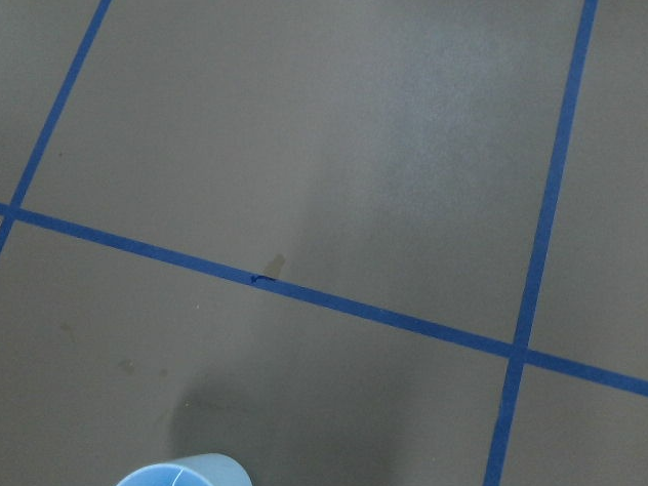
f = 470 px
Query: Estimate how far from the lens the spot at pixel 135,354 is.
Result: 34.3 centimetres or so.
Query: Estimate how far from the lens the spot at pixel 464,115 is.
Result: 35.7 centimetres or so.
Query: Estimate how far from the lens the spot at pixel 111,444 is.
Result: 33.1 centimetres or so.
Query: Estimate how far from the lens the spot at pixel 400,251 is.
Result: 34.0 centimetres or so.
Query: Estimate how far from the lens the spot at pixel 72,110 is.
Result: 39.2 centimetres or so.
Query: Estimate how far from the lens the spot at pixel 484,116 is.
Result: 35.5 centimetres or so.
